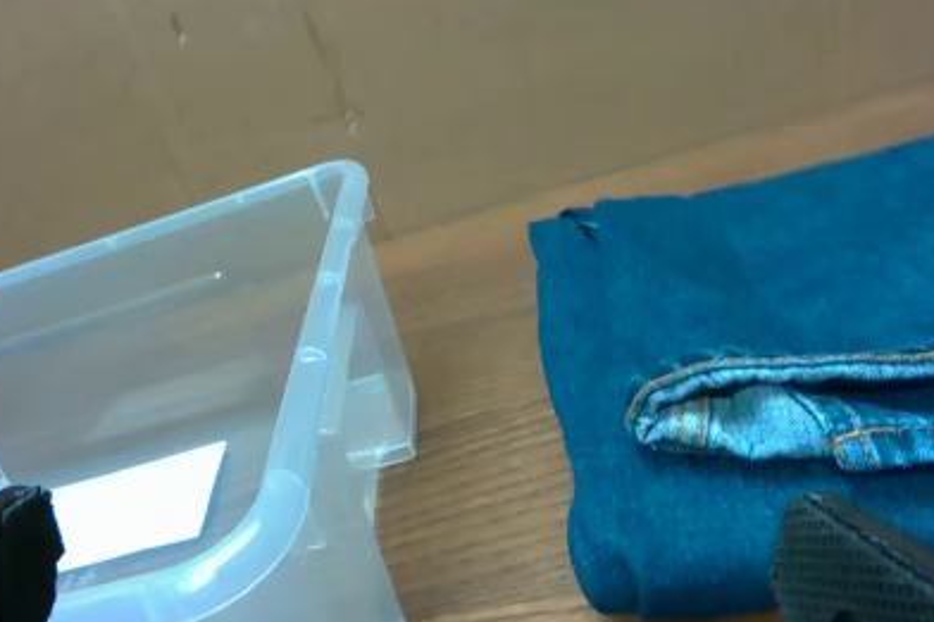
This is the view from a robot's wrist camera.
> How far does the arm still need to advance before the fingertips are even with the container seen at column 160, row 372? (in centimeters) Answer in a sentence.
The approach-axis offset between the TCP and the container seen at column 160, row 372 is 31.7 centimeters.
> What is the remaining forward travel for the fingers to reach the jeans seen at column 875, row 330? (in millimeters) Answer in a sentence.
The approach-axis offset between the TCP and the jeans seen at column 875, row 330 is 182 millimeters.
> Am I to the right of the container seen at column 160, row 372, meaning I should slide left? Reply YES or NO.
YES
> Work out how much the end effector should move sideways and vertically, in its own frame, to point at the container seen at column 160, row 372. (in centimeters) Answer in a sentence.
The alignment correction needed for the container seen at column 160, row 372 in gripper coordinates is 15.4 centimeters left and 18.9 centimeters down.
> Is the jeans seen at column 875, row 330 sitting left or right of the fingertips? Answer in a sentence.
The lateral correction needed for the jeans seen at column 875, row 330 is to the right.
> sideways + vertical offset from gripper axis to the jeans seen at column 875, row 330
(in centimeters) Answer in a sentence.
To center the jeans seen at column 875, row 330 on the tool axis, the gripper moves 17.4 centimeters right and 7.9 centimeters down.
